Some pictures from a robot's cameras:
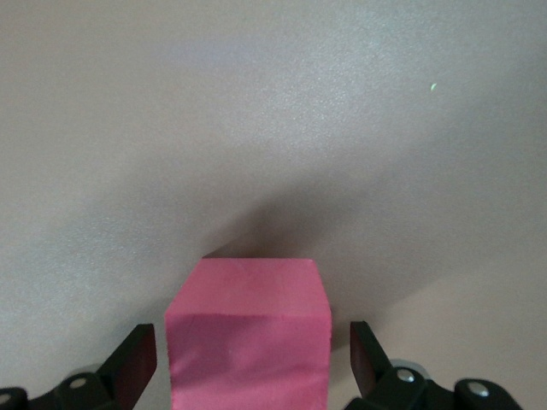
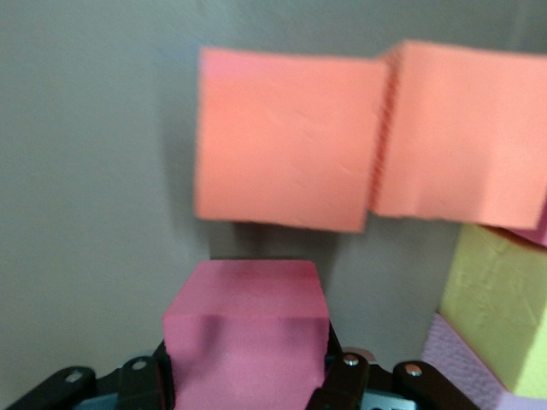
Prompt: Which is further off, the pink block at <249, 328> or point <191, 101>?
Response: point <191, 101>

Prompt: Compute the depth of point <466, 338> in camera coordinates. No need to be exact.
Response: 7in

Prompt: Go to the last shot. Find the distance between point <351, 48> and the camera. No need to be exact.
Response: 6in

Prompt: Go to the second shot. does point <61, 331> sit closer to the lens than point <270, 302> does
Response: no

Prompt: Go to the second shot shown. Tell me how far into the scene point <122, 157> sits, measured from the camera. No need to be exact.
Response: 7in

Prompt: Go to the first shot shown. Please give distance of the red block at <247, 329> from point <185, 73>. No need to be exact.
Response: 5in

